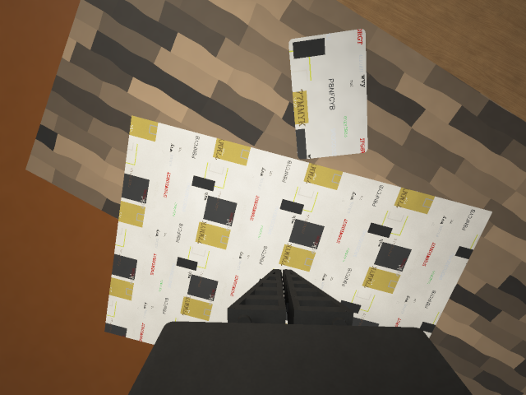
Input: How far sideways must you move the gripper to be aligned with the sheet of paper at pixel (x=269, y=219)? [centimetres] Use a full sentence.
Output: The lateral offset of the sheet of paper from the gripper fingertips is 0.7 cm left.
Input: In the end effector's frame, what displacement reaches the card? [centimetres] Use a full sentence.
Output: To land the fingertips on the card, translate the gripper 3.8 cm right, 10.5 cm up and 7.2 cm forward.
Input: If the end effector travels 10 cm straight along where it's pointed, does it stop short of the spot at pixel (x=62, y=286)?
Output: no
